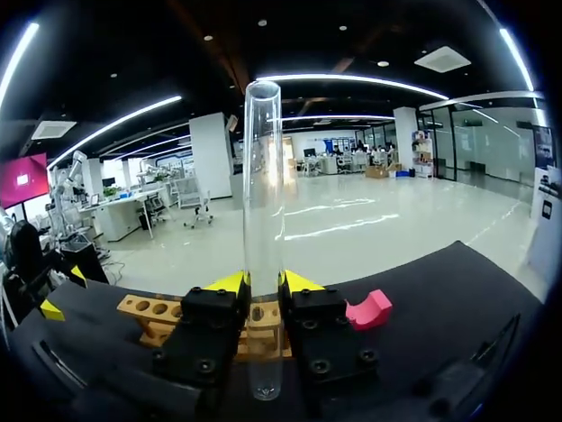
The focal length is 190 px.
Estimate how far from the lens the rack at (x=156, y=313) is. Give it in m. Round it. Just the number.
0.17
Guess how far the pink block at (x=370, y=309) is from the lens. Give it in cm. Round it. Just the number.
22
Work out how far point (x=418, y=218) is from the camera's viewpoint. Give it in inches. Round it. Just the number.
95
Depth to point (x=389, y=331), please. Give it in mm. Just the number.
199
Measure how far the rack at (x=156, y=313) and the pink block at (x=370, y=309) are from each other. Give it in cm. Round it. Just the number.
28
